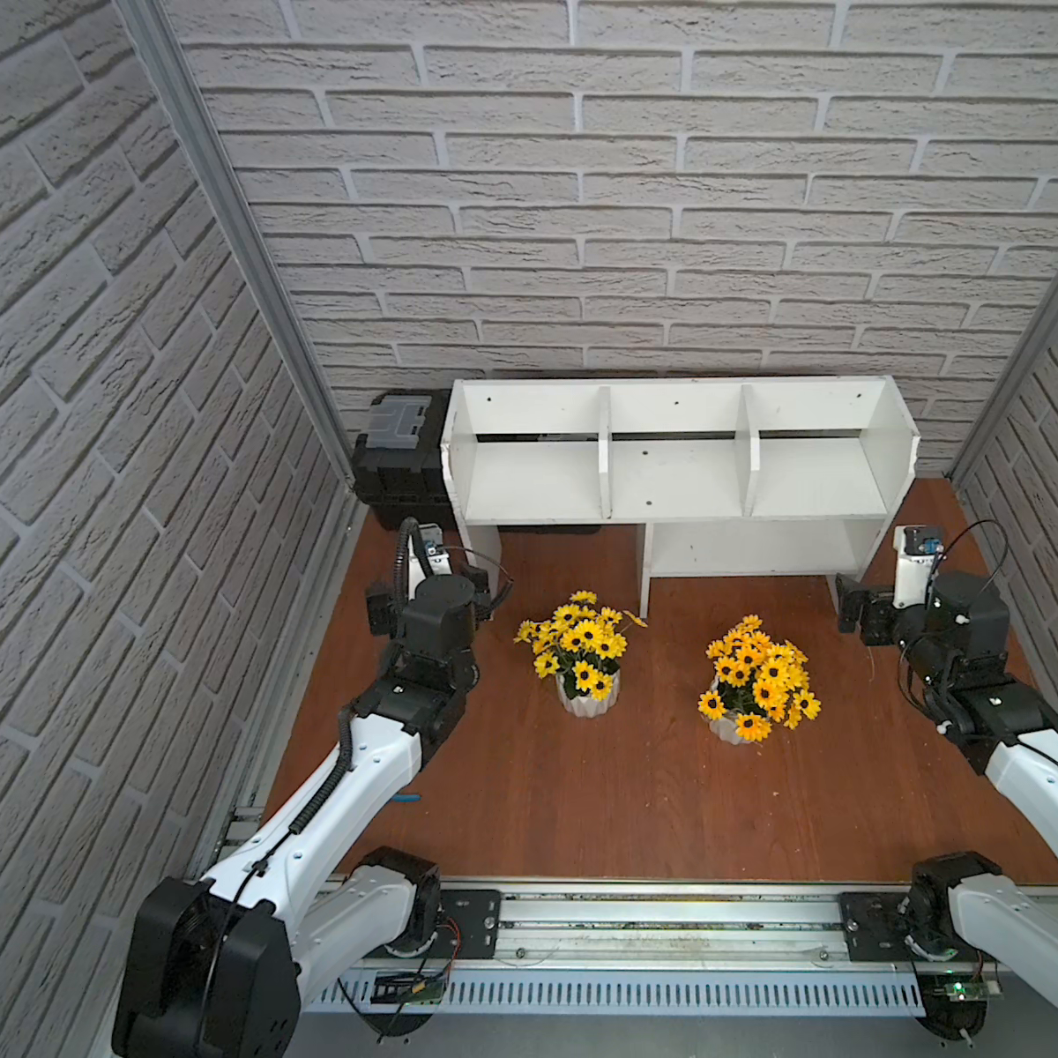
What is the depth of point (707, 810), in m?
0.850
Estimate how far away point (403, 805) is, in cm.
84.5
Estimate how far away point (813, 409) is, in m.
0.880
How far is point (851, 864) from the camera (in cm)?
81.3
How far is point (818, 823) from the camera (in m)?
0.835
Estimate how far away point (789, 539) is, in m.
0.968
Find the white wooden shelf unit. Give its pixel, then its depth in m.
(725, 473), 0.894 m
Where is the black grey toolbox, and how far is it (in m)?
(398, 465), 1.026 m
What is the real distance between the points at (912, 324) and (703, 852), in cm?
86.0
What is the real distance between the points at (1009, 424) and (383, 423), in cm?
107.8
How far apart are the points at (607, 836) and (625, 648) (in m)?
0.242
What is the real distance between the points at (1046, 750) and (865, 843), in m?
0.373
